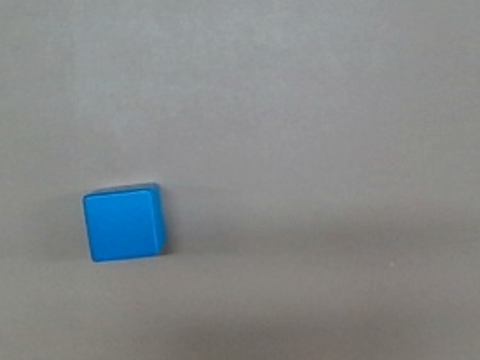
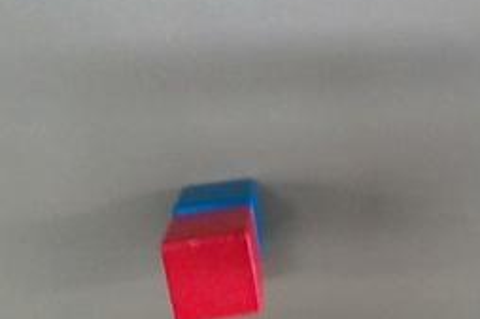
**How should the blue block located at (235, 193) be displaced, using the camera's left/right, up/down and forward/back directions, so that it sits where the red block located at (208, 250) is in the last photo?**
Left 0.9 centimeters / down 2.4 centimeters / back 6.9 centimeters

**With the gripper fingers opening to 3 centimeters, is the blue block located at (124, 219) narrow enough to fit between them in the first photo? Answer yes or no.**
No

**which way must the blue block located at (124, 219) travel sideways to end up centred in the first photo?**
Right

